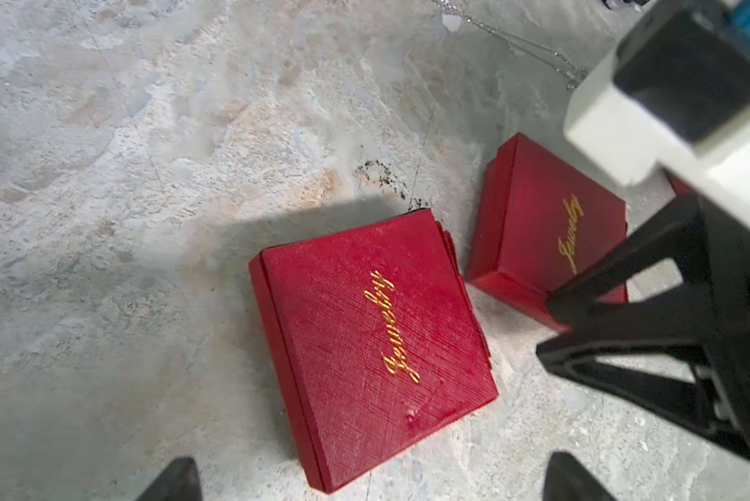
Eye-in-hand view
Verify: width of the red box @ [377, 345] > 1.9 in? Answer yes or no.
yes
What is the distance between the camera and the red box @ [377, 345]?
Around 181 mm.
